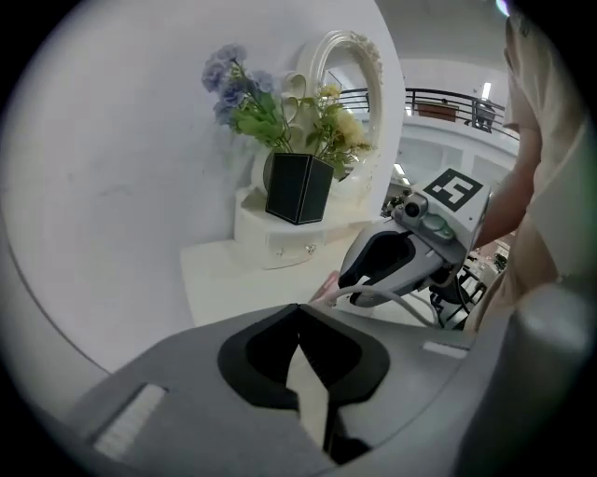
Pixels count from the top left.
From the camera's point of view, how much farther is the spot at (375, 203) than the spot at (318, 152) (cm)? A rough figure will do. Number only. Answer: 60
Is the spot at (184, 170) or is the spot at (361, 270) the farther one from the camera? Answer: spot at (184, 170)
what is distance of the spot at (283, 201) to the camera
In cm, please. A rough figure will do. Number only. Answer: 25
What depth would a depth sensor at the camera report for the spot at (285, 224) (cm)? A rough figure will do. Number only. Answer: 25
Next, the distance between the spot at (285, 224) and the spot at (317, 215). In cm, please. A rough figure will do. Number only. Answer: 7
